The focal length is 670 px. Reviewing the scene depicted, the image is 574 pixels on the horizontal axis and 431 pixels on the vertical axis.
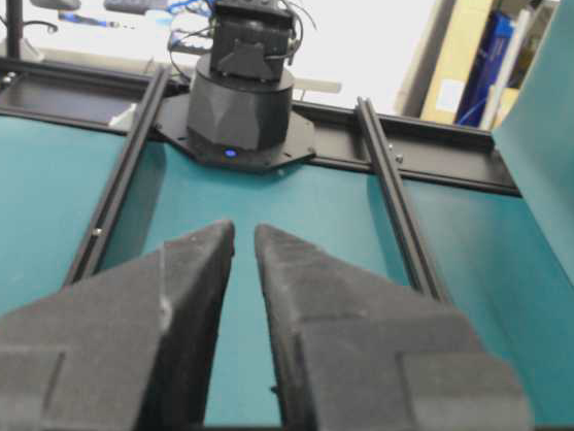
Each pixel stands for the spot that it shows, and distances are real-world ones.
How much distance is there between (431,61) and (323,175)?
5.861 feet

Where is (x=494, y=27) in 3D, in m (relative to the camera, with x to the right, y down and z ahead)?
(0.756, -0.687, 2.468)

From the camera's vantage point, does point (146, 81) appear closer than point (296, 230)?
No

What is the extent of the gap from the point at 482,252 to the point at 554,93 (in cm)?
21.3

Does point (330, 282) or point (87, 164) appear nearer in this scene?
point (330, 282)

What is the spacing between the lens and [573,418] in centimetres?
54.8

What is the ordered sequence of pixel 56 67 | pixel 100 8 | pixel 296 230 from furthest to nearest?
pixel 100 8 > pixel 56 67 > pixel 296 230

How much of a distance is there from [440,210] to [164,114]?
363 mm

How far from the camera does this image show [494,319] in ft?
2.108

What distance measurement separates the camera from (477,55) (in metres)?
2.568

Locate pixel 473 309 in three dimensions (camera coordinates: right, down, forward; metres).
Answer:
(0.179, 0.090, 0.649)

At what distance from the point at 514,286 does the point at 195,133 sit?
1.321ft

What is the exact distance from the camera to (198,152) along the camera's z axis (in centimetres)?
77.8

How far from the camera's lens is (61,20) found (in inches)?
51.27

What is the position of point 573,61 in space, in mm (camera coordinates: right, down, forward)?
(317, -171, 751)

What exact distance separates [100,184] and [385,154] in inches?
14.17

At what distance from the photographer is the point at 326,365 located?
73 mm

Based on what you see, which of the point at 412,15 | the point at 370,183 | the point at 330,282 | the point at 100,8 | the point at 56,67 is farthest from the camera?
the point at 412,15

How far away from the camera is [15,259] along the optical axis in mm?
580

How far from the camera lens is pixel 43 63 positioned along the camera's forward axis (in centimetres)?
93.5

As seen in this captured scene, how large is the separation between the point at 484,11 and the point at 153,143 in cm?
183.9

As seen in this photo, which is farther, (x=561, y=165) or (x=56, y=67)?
(x=56, y=67)

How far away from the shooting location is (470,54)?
7.853 ft
